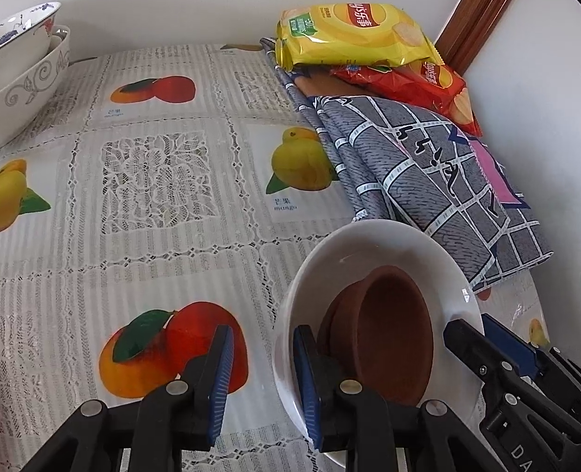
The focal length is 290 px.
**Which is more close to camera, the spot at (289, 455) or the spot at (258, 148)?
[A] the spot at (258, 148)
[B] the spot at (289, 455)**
B

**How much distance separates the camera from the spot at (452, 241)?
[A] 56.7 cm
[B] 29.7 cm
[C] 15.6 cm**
C

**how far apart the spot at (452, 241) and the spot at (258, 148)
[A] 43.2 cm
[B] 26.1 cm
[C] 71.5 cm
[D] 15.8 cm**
D

